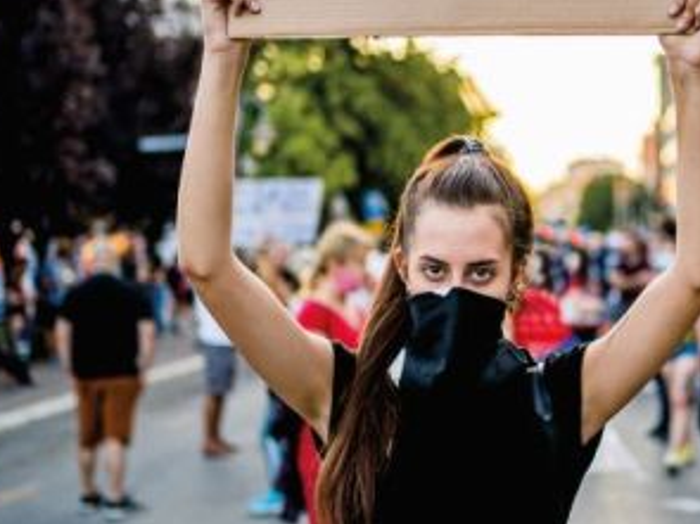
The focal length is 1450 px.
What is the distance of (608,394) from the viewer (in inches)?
97.0

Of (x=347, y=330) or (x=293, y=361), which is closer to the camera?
(x=293, y=361)

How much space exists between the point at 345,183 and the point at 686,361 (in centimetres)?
4437

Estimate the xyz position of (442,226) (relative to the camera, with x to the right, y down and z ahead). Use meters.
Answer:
(0.15, -0.06, 2.42)

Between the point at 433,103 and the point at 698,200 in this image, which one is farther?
the point at 433,103

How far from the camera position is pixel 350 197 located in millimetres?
59803

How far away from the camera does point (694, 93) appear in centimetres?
241

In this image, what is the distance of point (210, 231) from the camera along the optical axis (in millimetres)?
2406

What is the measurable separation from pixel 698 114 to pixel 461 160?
41 cm

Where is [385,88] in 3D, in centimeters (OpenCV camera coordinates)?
(143, -694, 5818)

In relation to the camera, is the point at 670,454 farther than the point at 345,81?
No

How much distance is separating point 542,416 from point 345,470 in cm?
34

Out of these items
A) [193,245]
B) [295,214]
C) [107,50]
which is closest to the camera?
[193,245]

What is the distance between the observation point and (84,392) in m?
10.3

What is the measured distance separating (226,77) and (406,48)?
5751 cm

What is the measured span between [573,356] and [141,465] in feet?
34.2

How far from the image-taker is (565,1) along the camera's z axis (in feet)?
8.06

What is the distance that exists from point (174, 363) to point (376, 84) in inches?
1330

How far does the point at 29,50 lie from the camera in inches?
889

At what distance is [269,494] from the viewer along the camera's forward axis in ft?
33.9

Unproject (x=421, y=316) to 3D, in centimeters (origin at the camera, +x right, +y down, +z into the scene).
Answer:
(12, 9, 240)

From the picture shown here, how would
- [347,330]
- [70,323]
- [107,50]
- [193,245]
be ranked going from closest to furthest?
[193,245]
[347,330]
[70,323]
[107,50]

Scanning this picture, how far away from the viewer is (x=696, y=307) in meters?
2.45
